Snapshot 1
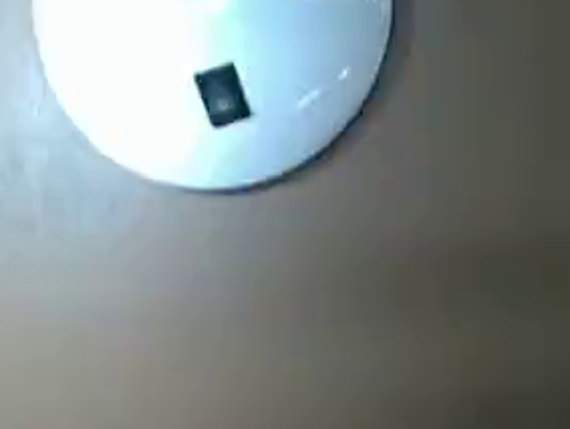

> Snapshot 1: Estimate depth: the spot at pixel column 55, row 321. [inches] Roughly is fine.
13 inches
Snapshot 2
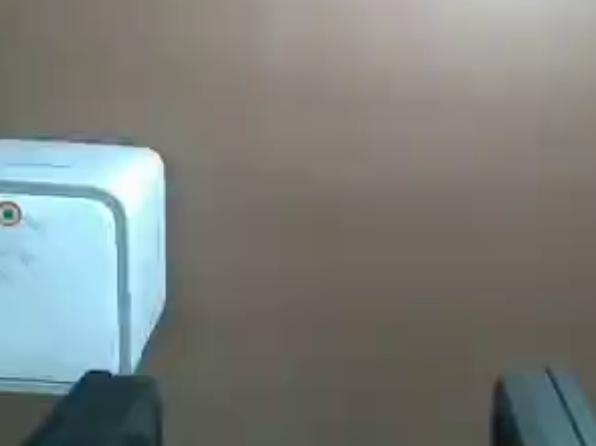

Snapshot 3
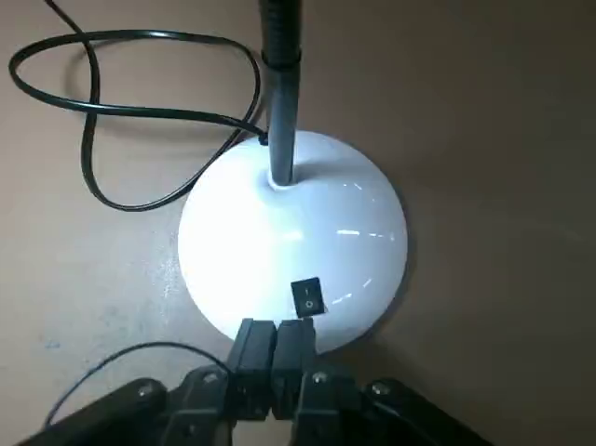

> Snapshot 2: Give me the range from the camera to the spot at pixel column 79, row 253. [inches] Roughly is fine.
21 inches
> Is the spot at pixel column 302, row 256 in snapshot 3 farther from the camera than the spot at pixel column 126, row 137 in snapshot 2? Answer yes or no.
no
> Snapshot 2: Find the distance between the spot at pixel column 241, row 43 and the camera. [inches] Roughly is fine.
23 inches
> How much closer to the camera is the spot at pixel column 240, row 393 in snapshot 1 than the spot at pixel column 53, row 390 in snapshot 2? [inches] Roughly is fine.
9 inches
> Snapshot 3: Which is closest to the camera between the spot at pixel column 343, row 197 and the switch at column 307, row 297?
the switch at column 307, row 297
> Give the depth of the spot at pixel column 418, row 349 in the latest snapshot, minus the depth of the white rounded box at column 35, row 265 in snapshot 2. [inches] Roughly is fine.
-12 inches
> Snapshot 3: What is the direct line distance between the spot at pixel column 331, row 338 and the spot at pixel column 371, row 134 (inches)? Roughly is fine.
5 inches
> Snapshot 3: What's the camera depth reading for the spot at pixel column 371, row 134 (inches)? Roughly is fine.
10 inches
